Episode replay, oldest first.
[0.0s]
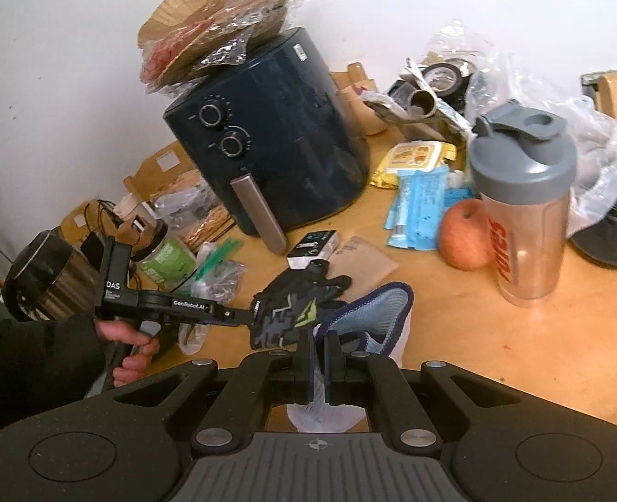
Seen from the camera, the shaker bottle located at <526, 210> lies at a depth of twenty-one centimetres.
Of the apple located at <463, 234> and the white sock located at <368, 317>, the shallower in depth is the white sock.
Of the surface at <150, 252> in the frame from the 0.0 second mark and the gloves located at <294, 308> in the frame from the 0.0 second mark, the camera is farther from the surface at <150, 252> in the frame from the 0.0 second mark.
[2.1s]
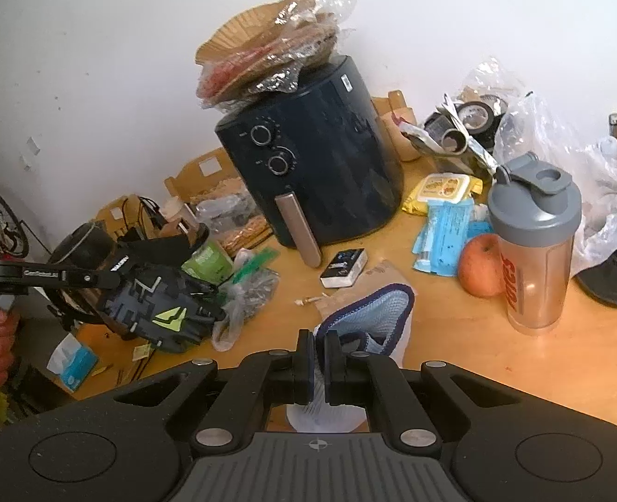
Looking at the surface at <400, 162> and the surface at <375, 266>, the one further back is the surface at <400, 162>.
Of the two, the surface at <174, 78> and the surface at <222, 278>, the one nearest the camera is the surface at <222, 278>.
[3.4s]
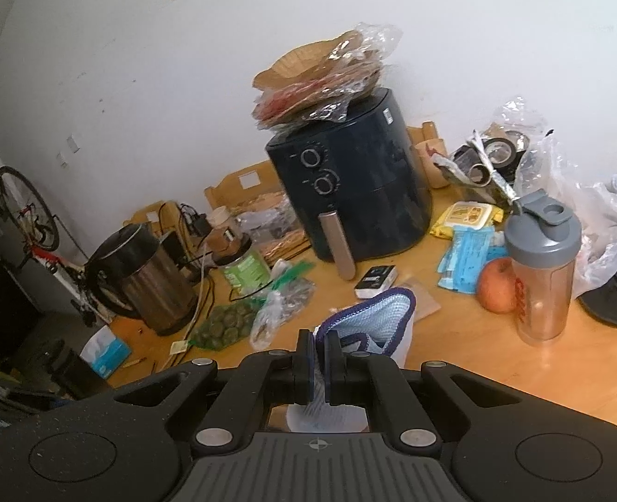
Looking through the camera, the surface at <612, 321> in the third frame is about thirty centimetres away.
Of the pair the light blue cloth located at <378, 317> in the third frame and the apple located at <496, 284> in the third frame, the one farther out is the apple.
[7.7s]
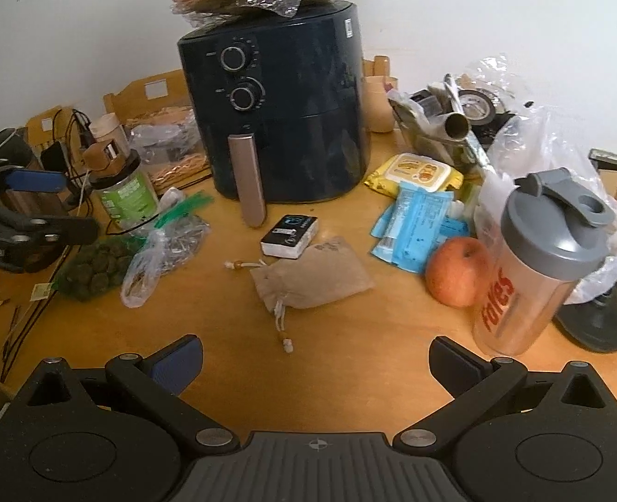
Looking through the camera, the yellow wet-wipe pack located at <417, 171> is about forty-seven centimetres away.
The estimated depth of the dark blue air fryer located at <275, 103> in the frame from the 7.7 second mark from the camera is thirty-nine centimetres.
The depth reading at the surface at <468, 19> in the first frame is fifty-five centimetres.
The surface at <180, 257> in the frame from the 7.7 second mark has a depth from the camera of forty-seven centimetres.
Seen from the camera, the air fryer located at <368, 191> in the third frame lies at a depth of fifty-six centimetres.
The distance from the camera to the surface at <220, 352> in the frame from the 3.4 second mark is sixty-three centimetres.
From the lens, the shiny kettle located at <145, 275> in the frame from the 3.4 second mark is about seventy centimetres away.
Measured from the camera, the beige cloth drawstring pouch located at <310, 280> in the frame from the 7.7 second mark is thirty-nine centimetres away.
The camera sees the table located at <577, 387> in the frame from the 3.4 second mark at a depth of twenty-nine centimetres.
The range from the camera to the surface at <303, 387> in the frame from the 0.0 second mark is ten centimetres.
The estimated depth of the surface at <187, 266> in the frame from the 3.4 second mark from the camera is ninety-two centimetres.
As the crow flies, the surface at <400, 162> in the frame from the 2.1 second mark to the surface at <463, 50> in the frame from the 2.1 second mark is thirty centimetres.
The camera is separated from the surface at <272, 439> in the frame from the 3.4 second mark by six centimetres.
